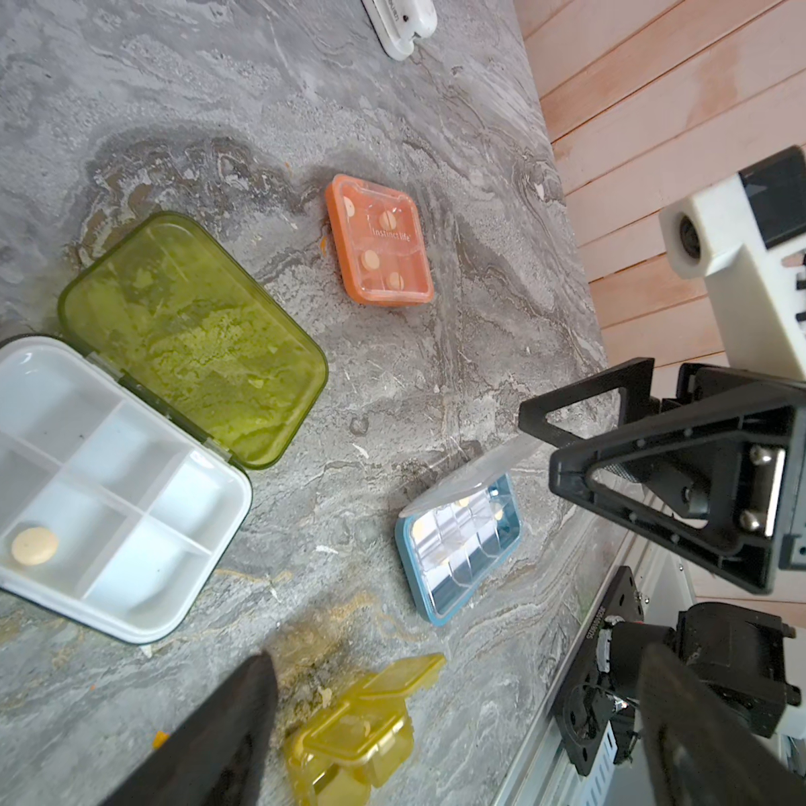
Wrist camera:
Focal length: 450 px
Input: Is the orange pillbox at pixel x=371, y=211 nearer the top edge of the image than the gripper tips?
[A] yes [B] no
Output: A
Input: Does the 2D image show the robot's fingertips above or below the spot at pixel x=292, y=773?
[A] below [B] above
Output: B
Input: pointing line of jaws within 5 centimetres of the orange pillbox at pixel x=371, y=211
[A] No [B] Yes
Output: A
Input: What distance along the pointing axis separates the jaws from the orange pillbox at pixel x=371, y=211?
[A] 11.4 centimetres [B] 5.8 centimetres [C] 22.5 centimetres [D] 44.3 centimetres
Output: C
